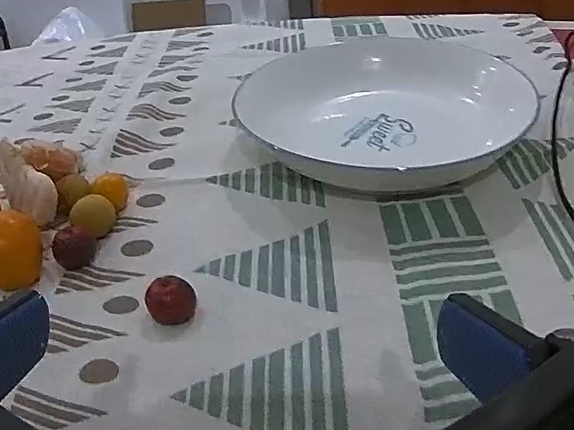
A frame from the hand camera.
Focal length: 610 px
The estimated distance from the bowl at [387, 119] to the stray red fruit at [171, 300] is 229 mm.
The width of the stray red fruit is 25 mm.
